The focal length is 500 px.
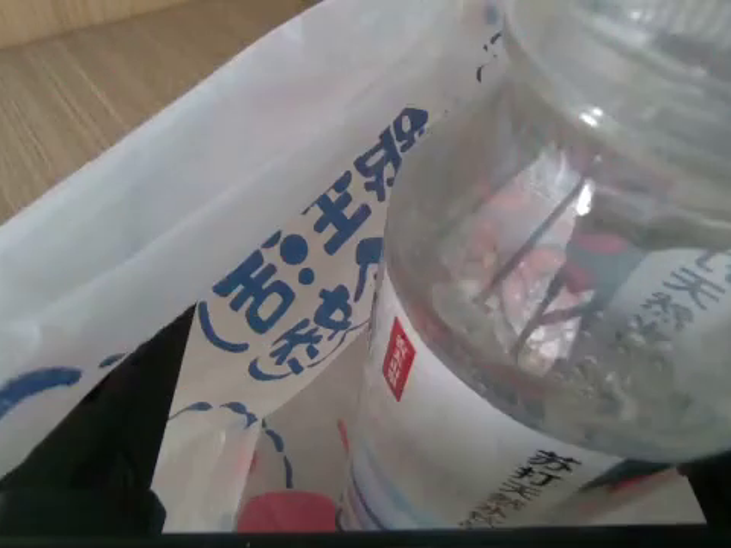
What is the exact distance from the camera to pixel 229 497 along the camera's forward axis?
175 millimetres

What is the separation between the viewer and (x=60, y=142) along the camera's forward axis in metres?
0.262

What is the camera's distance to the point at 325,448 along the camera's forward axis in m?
0.194

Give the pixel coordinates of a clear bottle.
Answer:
(603, 274)

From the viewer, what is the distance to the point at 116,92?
294 mm

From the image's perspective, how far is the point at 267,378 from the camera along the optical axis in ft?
0.558

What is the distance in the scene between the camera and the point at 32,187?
0.241 meters

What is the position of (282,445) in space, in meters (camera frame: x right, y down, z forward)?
(-0.032, 0.067, 0.191)

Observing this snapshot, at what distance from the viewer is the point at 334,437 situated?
19.7 cm

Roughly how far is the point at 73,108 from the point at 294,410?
221 mm

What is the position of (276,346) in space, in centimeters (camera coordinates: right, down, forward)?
(-2.9, 2.4, 16.3)

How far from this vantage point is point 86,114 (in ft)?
0.912
